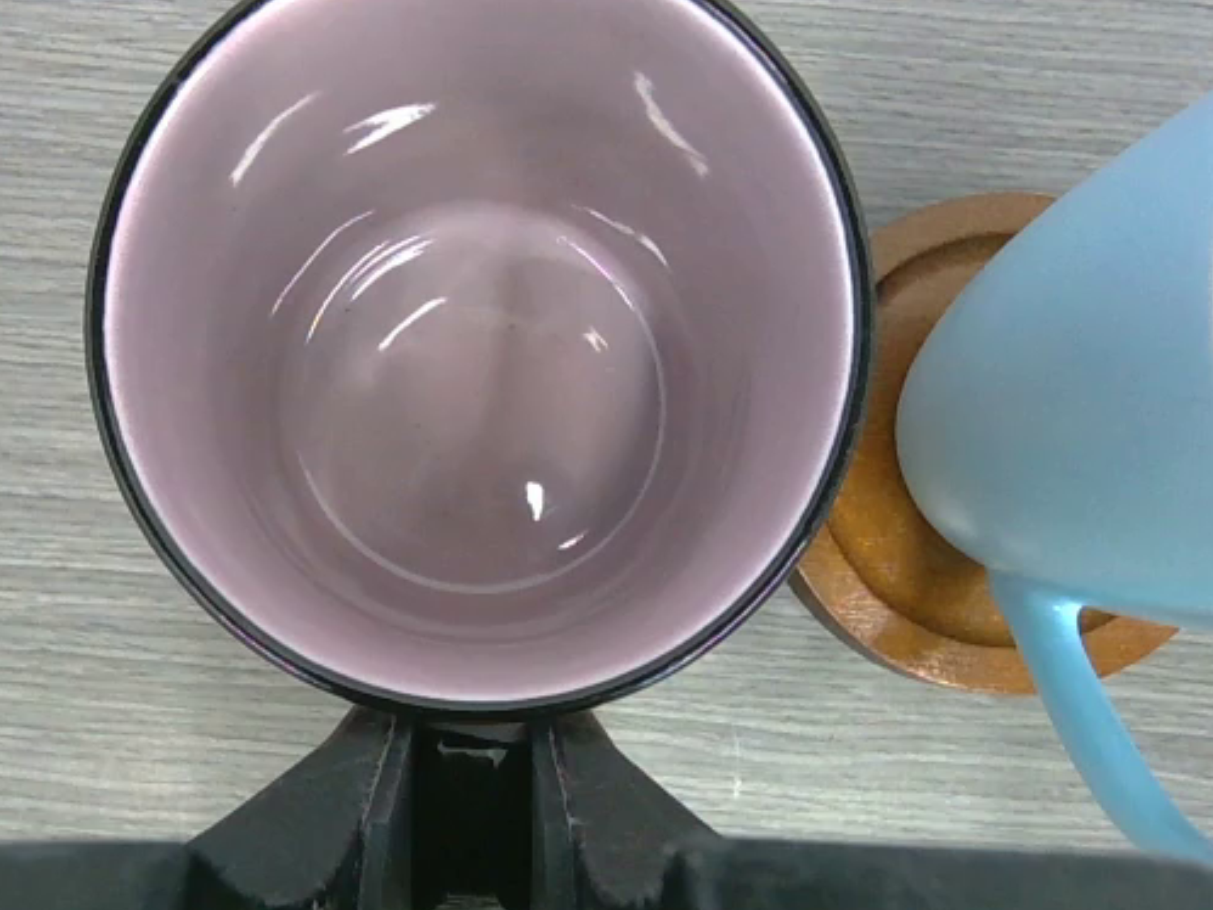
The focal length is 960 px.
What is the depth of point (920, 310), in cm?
20.5
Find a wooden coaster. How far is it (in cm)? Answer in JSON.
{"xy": [881, 577], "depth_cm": 20.5}
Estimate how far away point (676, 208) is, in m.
0.126
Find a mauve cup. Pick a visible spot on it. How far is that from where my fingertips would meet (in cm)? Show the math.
Where the fingertips would meet: at (464, 689), depth: about 14.9 cm
Mauve cup: at (475, 319), depth: about 14.5 cm
Ahead = object depth - fingertip depth = 14.5 - 14.9 = -0.4 cm
Right of the fingertips: about 0.2 cm
Down from the fingertips: about -5.7 cm
Distance = sqrt(ahead^2 + right^2 + down^2) = sqrt((-0.4)^2 + 0.2^2 + (-5.7)^2) = 5.7 cm
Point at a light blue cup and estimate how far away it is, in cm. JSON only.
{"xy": [1075, 431], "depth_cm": 13.4}
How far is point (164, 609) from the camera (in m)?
0.211
